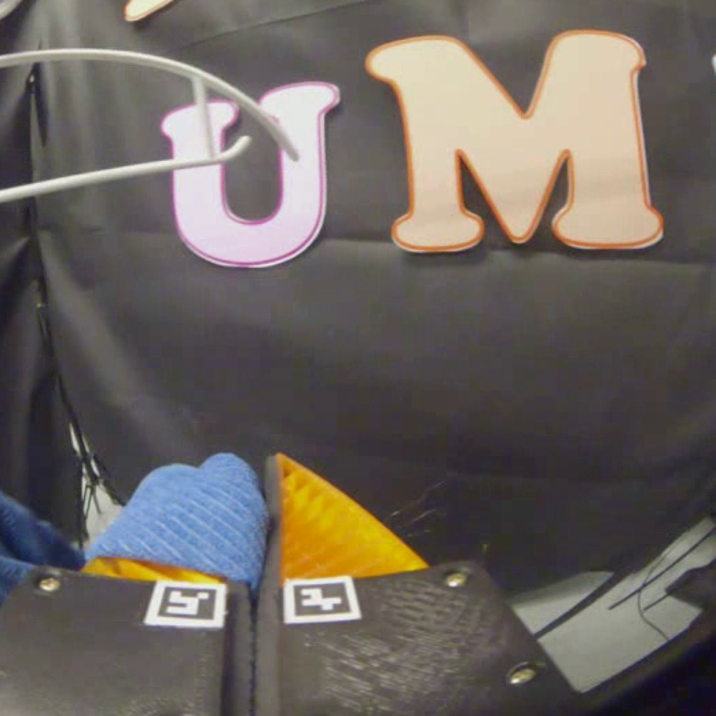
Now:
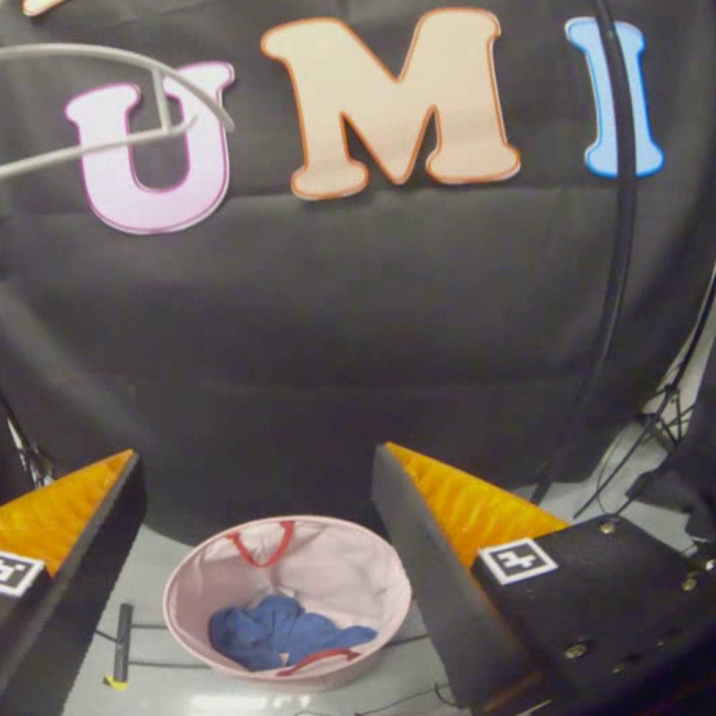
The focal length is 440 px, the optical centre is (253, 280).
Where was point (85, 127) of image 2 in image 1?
[179, 143]
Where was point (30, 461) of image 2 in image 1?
[85, 469]
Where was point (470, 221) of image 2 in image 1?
[597, 296]
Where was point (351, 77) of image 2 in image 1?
[470, 109]
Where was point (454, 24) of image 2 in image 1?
[591, 50]
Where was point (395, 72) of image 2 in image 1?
[522, 105]
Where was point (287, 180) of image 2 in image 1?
[389, 226]
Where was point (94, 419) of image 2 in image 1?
[152, 445]
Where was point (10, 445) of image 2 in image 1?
[68, 451]
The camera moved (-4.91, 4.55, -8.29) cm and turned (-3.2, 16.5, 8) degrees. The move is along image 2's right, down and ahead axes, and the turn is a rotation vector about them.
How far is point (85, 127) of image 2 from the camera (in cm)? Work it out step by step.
Match in image 1: (179, 143)
Lens distortion: too large to triangulate
Depth by eye ≈ 68.5 cm
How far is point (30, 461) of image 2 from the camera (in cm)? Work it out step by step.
Match in image 1: (85, 469)
Lens distortion: too large to triangulate
Depth by eye ≈ 95.8 cm
